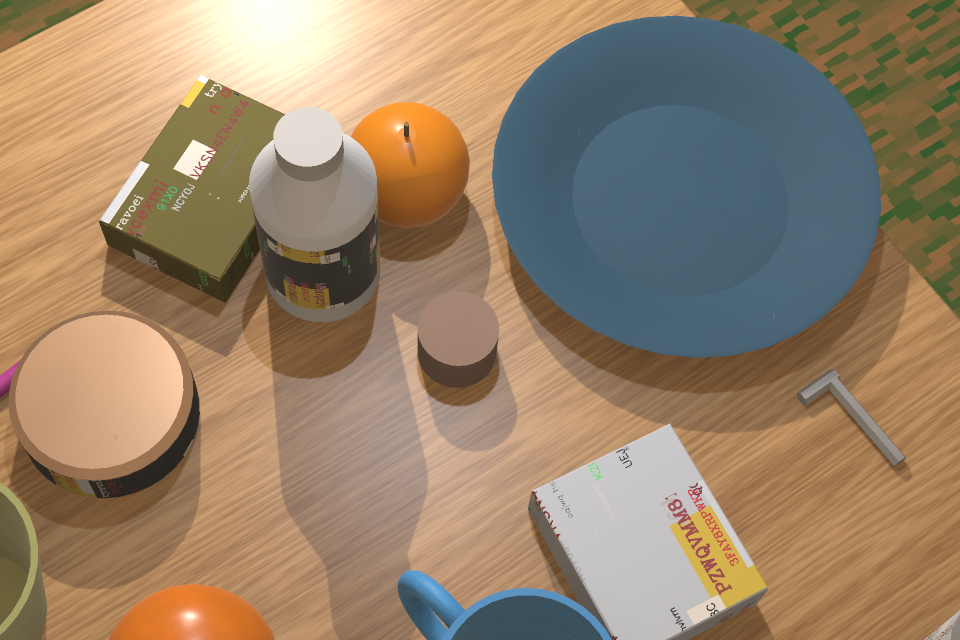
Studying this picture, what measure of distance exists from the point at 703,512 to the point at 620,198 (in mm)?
181

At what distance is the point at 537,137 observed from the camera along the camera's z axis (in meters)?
0.845

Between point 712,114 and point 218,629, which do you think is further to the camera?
point 712,114

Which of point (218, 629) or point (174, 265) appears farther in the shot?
point (174, 265)

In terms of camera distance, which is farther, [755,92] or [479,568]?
[755,92]

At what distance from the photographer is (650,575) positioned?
73.7 cm

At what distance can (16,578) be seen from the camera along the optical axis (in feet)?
2.462

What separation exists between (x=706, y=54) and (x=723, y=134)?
0.044 meters

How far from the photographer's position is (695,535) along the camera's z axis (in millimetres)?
746

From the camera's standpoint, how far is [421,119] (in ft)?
2.622

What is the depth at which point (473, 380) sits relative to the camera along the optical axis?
79.8 centimetres

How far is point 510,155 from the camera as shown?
0.833 metres

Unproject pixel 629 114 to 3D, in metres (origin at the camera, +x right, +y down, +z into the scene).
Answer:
(0.079, -0.109, 0.867)

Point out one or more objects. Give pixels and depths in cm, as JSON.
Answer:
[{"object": "box", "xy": [196, 191], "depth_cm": 81.1}, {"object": "bottle", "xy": [316, 217], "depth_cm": 72.6}]

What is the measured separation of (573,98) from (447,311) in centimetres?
14.7

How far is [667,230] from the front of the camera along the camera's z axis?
0.839 meters

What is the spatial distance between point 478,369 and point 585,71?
0.590 feet

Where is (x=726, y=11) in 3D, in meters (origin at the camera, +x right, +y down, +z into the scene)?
(0.254, -0.318, 1.685)
